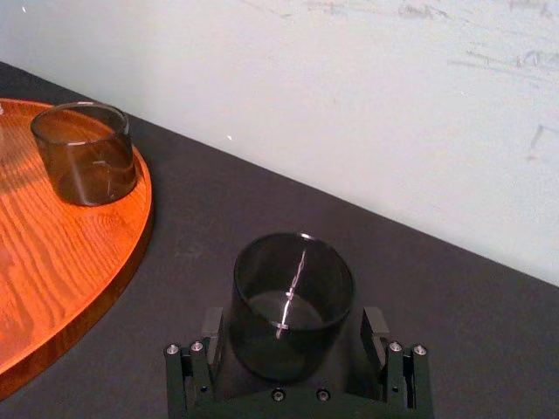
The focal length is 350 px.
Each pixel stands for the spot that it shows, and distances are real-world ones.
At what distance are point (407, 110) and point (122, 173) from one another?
9.37 inches

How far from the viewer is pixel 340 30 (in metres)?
0.269

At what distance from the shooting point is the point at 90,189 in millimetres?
270

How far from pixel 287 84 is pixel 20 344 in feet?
0.896

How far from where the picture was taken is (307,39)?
284 millimetres

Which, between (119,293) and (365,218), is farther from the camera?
(365,218)

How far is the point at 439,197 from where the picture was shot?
1.002ft

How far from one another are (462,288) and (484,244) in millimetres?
61

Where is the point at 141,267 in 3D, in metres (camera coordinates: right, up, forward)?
(-0.101, -0.038, 0.247)

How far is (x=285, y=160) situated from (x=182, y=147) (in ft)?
0.379

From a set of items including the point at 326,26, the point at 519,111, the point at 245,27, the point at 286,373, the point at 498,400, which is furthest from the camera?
the point at 245,27

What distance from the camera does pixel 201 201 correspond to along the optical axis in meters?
0.312

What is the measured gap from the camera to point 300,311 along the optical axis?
234 millimetres

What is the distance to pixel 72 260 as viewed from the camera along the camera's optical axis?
9.34 inches

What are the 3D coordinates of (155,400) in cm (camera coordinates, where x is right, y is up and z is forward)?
(-6.7, -9.9, 18.2)

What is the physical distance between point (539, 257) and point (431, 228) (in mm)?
89

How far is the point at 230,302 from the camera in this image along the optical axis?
23.5cm

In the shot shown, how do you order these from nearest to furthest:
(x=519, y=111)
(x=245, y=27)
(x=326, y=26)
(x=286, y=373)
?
(x=286, y=373) → (x=519, y=111) → (x=326, y=26) → (x=245, y=27)

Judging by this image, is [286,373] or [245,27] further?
[245,27]

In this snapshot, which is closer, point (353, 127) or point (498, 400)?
point (498, 400)

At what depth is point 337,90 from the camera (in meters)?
0.295

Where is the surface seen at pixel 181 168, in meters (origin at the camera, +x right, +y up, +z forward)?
(-0.101, 0.047, 0.347)

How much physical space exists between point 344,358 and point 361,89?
209 mm
